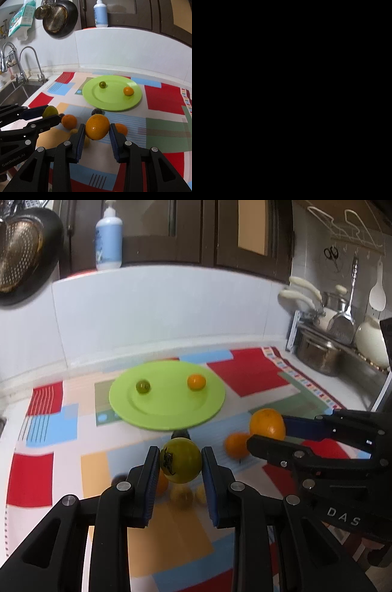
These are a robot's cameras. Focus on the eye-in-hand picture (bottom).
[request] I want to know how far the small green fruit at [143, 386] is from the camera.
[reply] 33.7 centimetres
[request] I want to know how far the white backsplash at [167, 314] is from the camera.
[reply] 40.9 centimetres
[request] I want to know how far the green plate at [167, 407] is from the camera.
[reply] 32.4 centimetres
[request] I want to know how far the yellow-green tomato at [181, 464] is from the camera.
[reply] 10.2 centimetres
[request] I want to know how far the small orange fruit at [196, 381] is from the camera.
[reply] 35.9 centimetres
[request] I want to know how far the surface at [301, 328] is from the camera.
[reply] 54.9 centimetres
